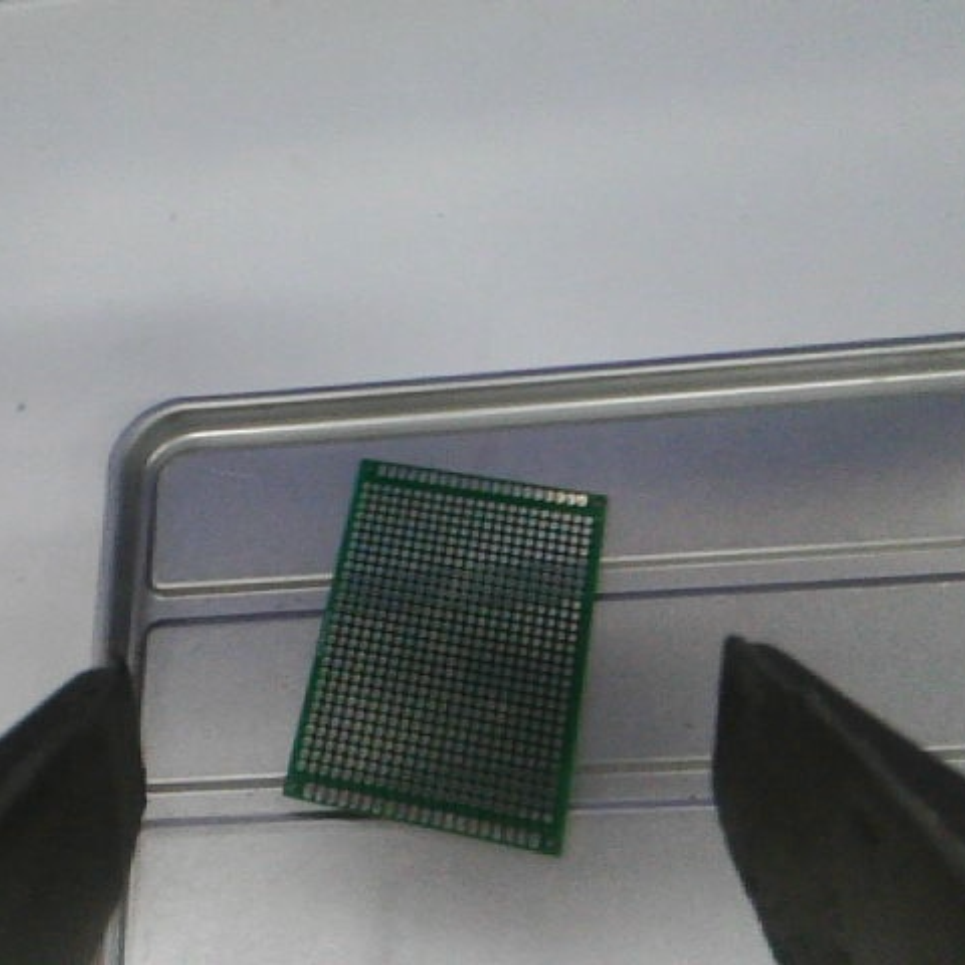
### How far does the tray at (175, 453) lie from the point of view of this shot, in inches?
9.9 in.

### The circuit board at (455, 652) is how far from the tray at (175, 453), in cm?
8.8 cm

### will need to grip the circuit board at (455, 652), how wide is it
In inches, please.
That'd be about 2.4 in.

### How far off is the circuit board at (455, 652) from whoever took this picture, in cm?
Approximately 22.4 cm.

